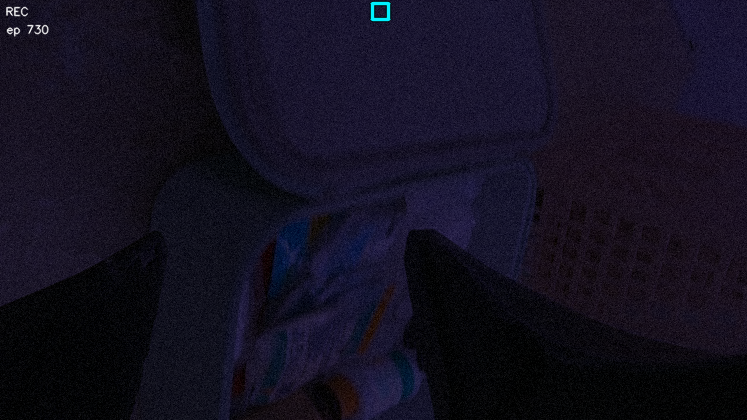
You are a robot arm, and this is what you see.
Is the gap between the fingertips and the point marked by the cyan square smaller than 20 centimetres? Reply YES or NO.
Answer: YES.
